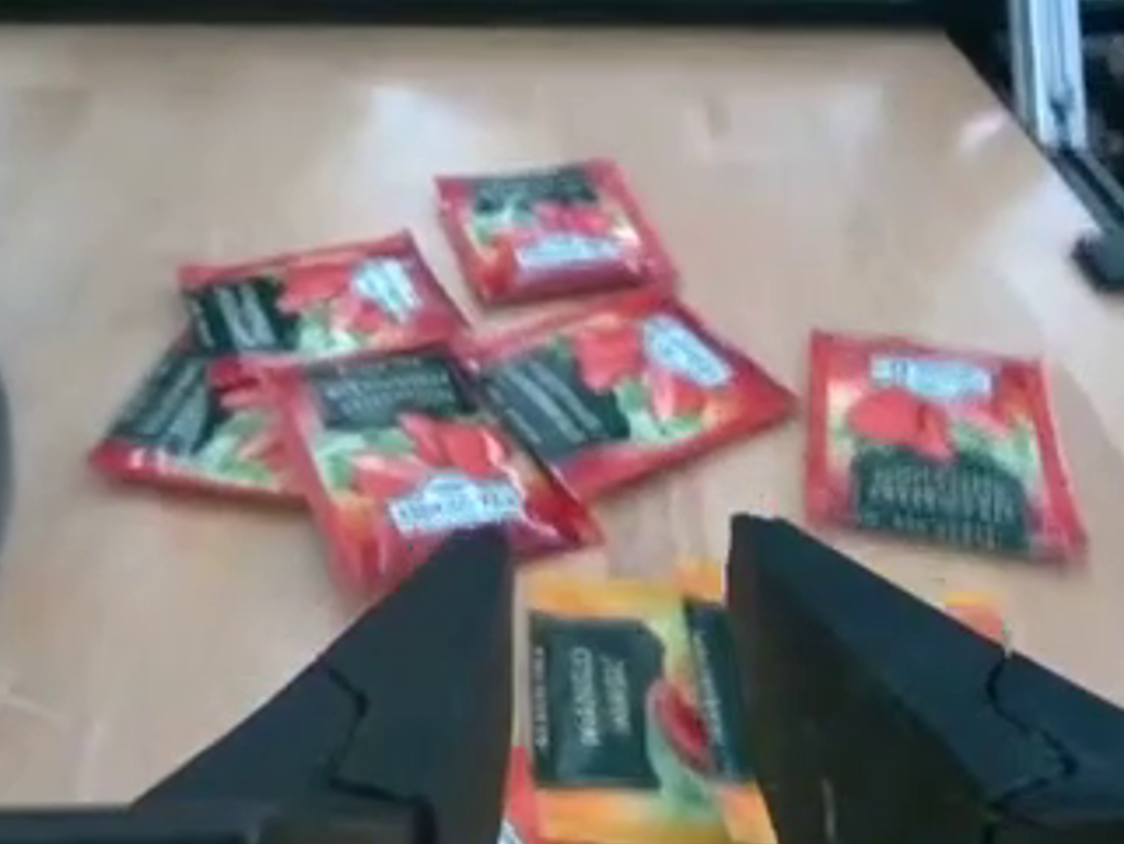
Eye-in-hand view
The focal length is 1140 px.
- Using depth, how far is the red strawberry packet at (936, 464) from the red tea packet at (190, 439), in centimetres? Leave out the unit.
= 19.0
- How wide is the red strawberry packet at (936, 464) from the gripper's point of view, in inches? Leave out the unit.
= 2.5
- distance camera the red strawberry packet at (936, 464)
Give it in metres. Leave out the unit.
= 0.287
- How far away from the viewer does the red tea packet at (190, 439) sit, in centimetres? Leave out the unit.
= 29.1
